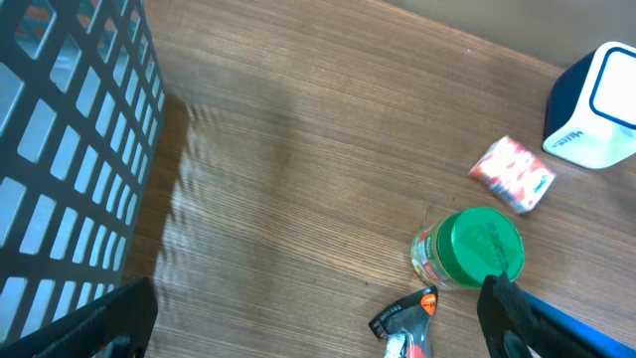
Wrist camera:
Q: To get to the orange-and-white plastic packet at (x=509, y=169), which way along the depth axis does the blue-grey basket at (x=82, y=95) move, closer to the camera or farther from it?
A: farther
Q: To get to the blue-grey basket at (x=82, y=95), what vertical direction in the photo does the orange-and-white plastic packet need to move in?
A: up
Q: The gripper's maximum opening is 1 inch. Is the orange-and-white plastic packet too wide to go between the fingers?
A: Yes
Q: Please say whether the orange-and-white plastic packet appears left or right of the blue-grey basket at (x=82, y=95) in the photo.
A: right
